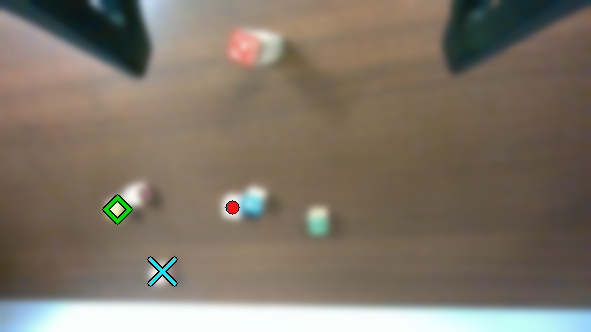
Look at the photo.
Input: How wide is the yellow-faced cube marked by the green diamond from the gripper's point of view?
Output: 1.7in.
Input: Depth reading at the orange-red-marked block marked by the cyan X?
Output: 23.1in.
